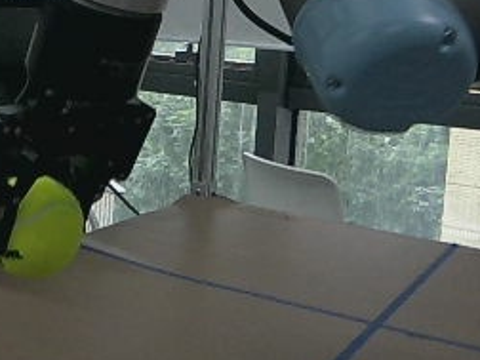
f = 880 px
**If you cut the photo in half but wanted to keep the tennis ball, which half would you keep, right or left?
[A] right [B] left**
B

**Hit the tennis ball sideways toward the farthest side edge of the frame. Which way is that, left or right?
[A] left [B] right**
B

